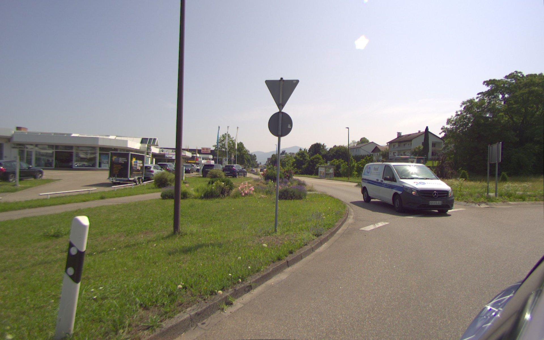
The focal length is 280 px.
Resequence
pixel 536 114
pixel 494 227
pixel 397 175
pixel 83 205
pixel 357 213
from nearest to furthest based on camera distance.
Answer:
pixel 494 227 < pixel 357 213 < pixel 397 175 < pixel 83 205 < pixel 536 114

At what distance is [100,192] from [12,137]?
1341 inches

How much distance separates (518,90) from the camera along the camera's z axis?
59.1 metres

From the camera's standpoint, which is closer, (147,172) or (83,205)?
(83,205)

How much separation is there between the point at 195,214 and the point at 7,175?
789 inches

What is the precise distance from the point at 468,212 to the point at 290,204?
638 cm

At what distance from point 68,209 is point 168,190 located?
14.1 feet

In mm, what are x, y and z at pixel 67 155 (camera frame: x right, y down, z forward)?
(-39119, -2065, 54658)

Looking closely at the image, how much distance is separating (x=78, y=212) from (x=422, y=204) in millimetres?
12113

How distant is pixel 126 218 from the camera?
353 inches

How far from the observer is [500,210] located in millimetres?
10758

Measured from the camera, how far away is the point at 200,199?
12.7 m

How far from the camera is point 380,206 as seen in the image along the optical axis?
11825mm

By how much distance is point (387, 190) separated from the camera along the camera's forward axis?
11552 mm

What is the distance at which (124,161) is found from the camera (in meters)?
22.6

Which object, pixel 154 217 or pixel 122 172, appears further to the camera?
pixel 122 172

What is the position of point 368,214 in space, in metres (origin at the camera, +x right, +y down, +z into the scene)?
(3.41, 1.57, 9.62)

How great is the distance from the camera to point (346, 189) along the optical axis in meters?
21.2

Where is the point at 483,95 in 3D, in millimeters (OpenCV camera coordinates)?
(51208, -16221, 66971)

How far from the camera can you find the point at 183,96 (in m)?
6.57

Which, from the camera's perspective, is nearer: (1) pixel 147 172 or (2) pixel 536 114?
(1) pixel 147 172

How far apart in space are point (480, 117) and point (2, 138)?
81.3 metres

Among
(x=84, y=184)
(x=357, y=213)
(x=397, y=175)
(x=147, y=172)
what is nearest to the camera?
(x=357, y=213)
